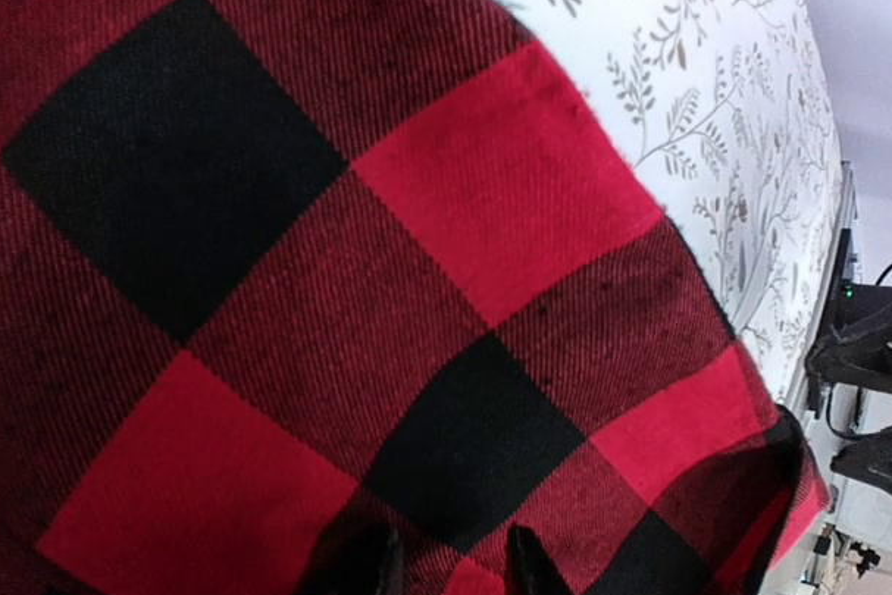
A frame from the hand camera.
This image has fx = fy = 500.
Question: Along the tool's pointing axis, how far past the tip is the flannel?
Answer: 0.3 inches

Question: Q: lateral offset of the flannel from the end effector's fingertips.
Answer: Left by 0.7 inches

Question: In the gripper's own coordinates, how far up or down is the flannel from its approach axis?
A) down by 2.2 inches
B) up by 2.2 inches
Answer: B)

